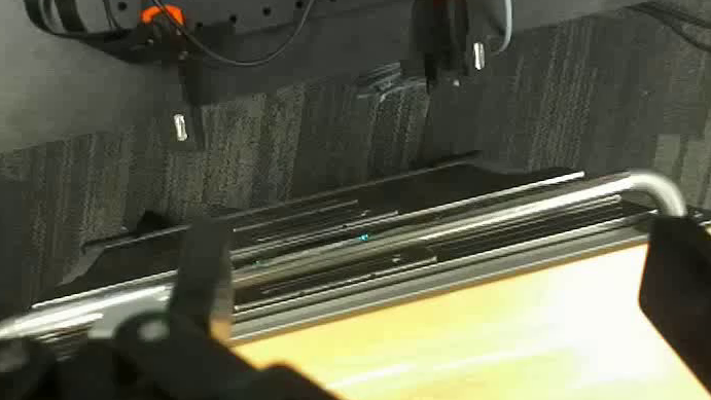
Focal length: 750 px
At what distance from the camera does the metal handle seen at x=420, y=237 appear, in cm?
67.8
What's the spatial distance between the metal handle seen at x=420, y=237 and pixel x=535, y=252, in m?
0.106
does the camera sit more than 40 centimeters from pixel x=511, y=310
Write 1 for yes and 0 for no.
1
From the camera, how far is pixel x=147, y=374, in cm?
10.2
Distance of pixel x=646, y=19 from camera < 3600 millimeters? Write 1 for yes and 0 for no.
1
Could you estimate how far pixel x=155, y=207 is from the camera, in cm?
149.0
